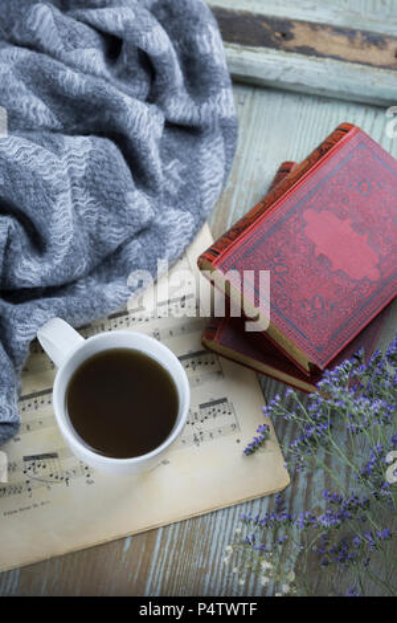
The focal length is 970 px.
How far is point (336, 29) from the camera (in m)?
0.715
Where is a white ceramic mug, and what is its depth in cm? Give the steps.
Pixel: (76, 355)
Edge pixels: (54, 318), (162, 459)
Size in pixels = sqrt((162 - 54)**2 + (459 - 318)**2) = 178 px
True size ~ 11.0 cm
Distance from the camera = focal length * true size / size in pixels = 970 * 11.0 / 178 = 59.9 cm
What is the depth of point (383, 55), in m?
0.712
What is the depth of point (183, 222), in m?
0.682
